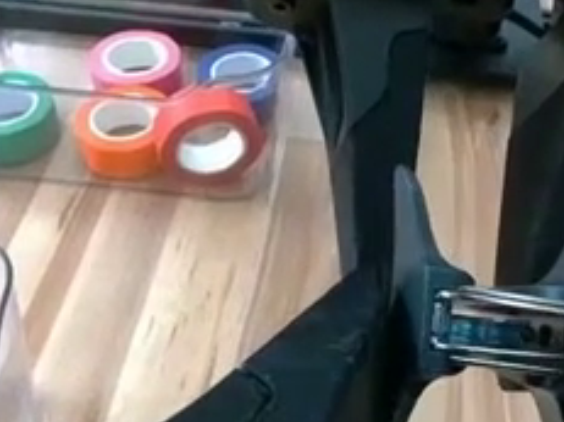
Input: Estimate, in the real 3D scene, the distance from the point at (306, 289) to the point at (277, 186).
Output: Best guess: 0.084m.
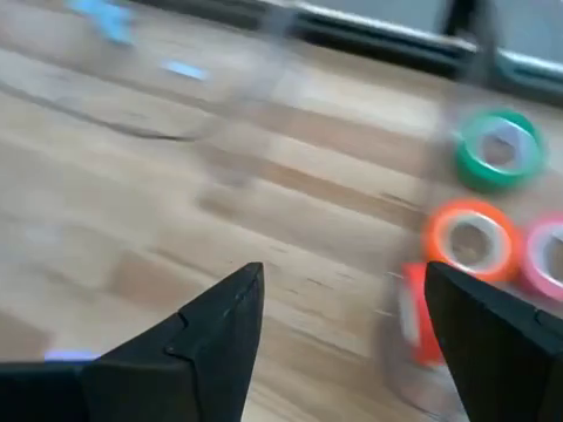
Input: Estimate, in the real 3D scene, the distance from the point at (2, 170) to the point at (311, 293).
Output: Best guess: 0.314m.
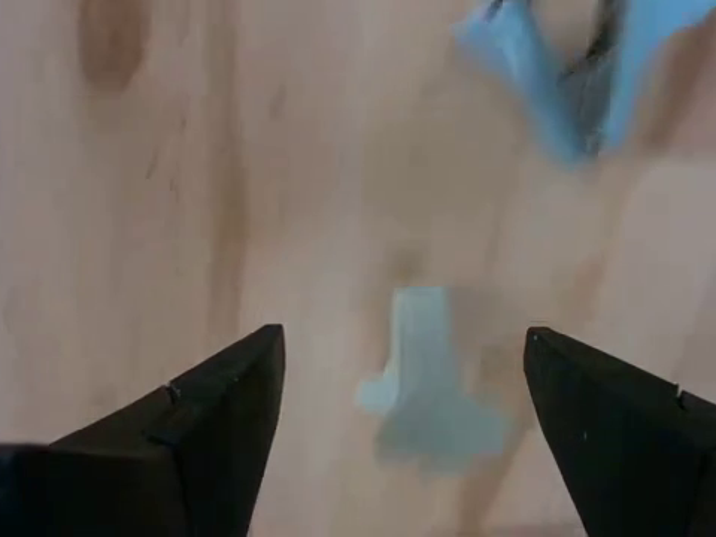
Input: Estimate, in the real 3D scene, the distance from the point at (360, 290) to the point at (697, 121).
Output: Best guess: 0.116m.
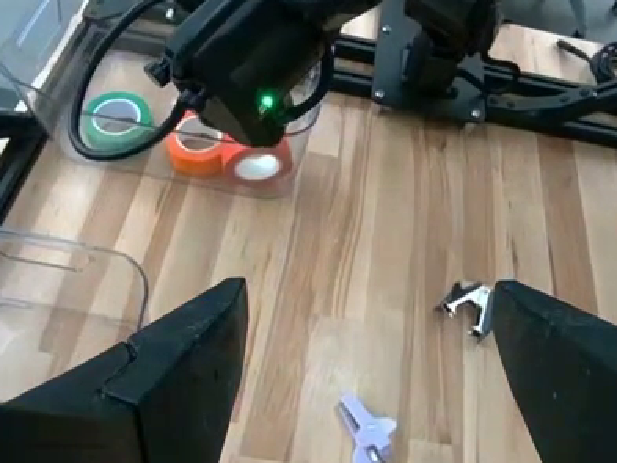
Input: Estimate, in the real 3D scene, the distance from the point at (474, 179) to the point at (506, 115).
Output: Best guess: 0.098m.
